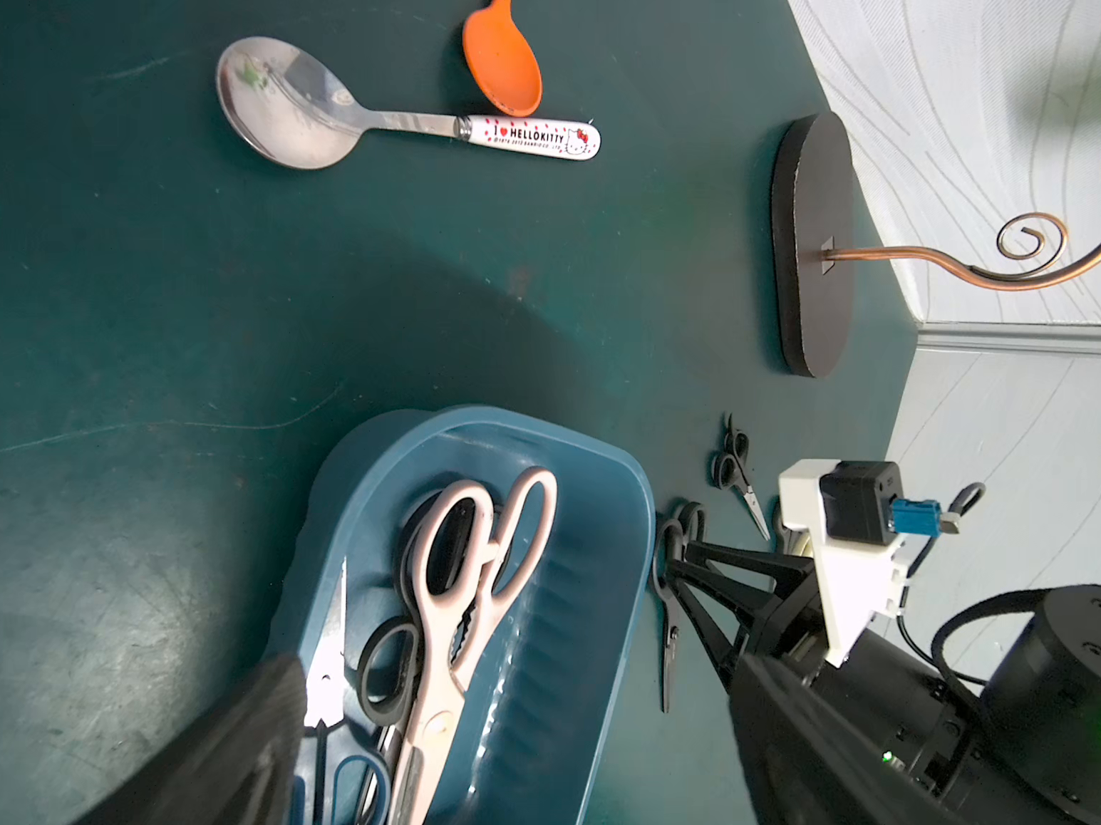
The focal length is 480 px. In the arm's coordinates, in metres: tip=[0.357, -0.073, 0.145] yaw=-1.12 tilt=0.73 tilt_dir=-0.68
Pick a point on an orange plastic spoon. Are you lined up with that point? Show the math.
Orange plastic spoon: pixel (501, 60)
Going straight down, the gripper lands at: (317, 500)
Offset right in the image ≈ 0.087 m
Offset up in the image ≈ 0.171 m
Image right, in the arm's axes = (cos(yaw), sin(yaw)) = (cos(-1.12), sin(-1.12)) = (0.436, -0.900)
Image up, in the arm's axes = (-sin(yaw), cos(yaw)) = (0.900, 0.436)
Move = offset right × image right + offset up × image up = 0.087 × (0.436, -0.900) + 0.171 × (0.900, 0.436) = (0.192, -0.004) m
Target = tip + move = (0.357, -0.073) + (0.192, -0.004) = (0.549, -0.077) m
Distance to move = √(0.192² + (-0.004)²) = 0.192 m
Lined up (within 0.02 m)? 0.192 ≥ 0.02, so no
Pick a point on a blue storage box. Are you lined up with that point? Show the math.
Blue storage box: pixel (515, 785)
Going straight down, the gripper lands at: (317, 500)
Offset right in the image ≈ 0.083 m
Offset up in the image ≈ -0.164 m
Image right, in the arm's axes = (cos(yaw), sin(yaw)) = (cos(-1.12), sin(-1.12)) = (0.436, -0.900)
Image up, in the arm's axes = (-sin(yaw), cos(yaw)) = (0.900, 0.436)
Move = offset right × image right + offset up × image up = 0.083 × (0.436, -0.900) + (-0.164) × (0.900, 0.436) = (-0.111, -0.146) m
Target = tip + move = (0.357, -0.073) + (-0.111, -0.146) = (0.246, -0.219) m
Distance to move = √((-0.111)² + (-0.146)²) = 0.183 m
Lined up (within 0.02 m)? 0.183 ≥ 0.02, so no
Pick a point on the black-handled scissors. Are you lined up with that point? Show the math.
Black-handled scissors: pixel (729, 464)
Going straight down, the gripper lands at: (317, 500)
Offset right in the image ≈ 0.327 m
Offset up in the image ≈ -0.045 m (measured in the arm's xy plane; from this camera angle, the point appears above the landing spot)
Image right, in the arm's axes = (cos(yaw), sin(yaw)) = (cos(-1.12), sin(-1.12)) = (0.436, -0.900)
Image up, in the arm's axes = (-sin(yaw), cos(yaw)) = (0.900, 0.436)
Move = offset right × image right + offset up × image up = 0.327 × (0.436, -0.900) + (-0.045) × (0.900, 0.436) = (0.102, -0.314) m
Target = tip + move = (0.357, -0.073) + (0.102, -0.314) = (0.459, -0.387) m
Distance to move = √(0.102² + (-0.314)²) = 0.330 m
Lined up (within 0.02 m)? 0.330 ≥ 0.02, so no
